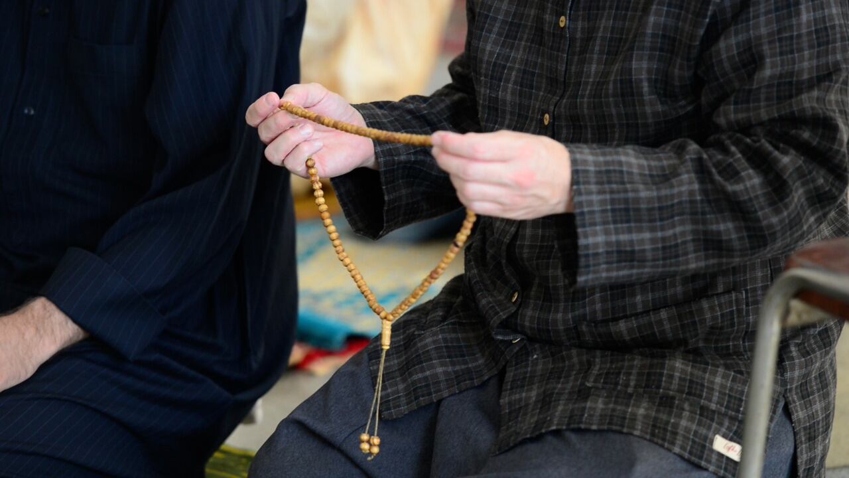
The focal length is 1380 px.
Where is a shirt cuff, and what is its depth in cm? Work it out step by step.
Location: (379, 185)
Endpoints: (369, 236), (385, 114)
Span in pixels = sqrt((385 - 369)^2 + (236 - 114)^2) = 123 px
Real span: about 12.1 cm
Distance from the camera = focal length * real span / span in pixels = 1380 * 12.1 / 123 = 135.8 cm
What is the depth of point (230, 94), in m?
1.457
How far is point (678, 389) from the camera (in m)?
1.163
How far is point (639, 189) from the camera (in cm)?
110.1
